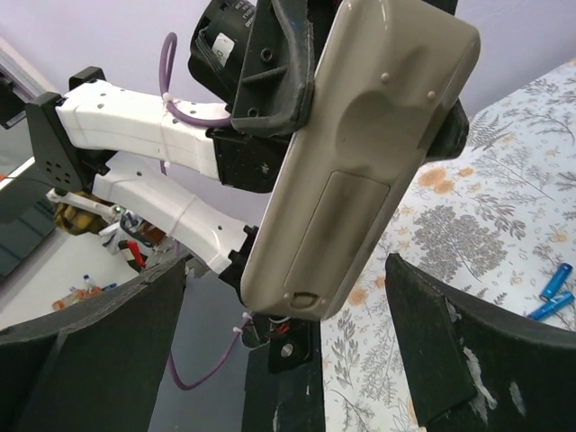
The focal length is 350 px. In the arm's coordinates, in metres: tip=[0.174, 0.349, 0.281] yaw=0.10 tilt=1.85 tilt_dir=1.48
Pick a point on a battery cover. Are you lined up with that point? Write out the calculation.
Battery cover: pixel (337, 238)
Spot straight below the gripper: (285, 265)
Offset right in the picture ≈ 0.028 m
Offset up in the picture ≈ -0.006 m (measured in the arm's xy plane; from this camera angle, the point appears above the landing spot)
Picture right, in the arm's axes = (cos(yaw), sin(yaw)) = (cos(0.10), sin(0.10)) = (0.995, 0.100)
Picture up, in the arm's axes = (-sin(yaw), cos(yaw)) = (-0.100, 0.995)
Move = offset right · picture right + offset up · picture up = 0.028 · (0.995, 0.100) + (-0.006) · (-0.100, 0.995) = (0.028, -0.003) m
Target = tip + move = (0.174, 0.349) + (0.028, -0.003) = (0.202, 0.346) m
Length of the move = √(0.028² + (-0.003)²) = 0.028 m
Lined up (within 0.02 m)? 0.028 ≥ 0.02, so no
